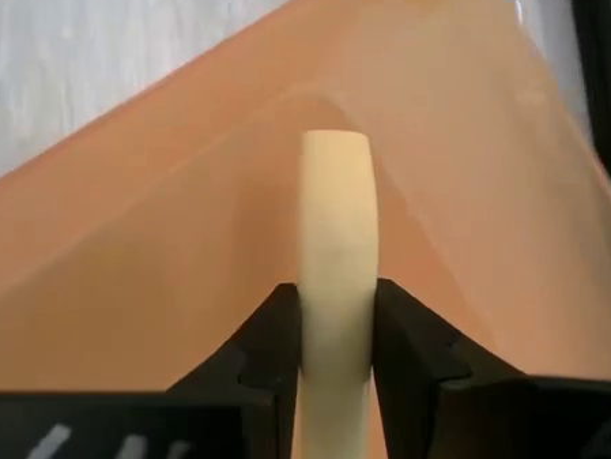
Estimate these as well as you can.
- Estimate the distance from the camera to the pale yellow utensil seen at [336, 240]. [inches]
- About 3.7 inches.
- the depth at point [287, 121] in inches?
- About 6.3 inches.
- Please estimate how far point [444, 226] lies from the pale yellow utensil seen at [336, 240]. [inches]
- About 3.9 inches.
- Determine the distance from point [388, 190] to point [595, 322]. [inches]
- About 4.7 inches.
